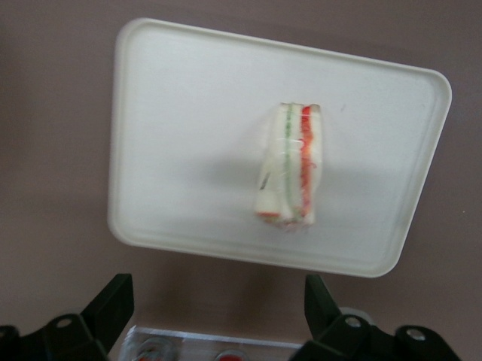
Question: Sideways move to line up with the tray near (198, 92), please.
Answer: Left by 3.8 cm.

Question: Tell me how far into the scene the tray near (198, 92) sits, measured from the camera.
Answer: About 33.4 cm.

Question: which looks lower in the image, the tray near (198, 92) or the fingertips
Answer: The fingertips.

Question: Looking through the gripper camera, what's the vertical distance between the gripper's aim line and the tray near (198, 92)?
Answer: Up by 12.8 cm.

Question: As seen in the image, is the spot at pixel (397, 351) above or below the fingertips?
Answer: Below.

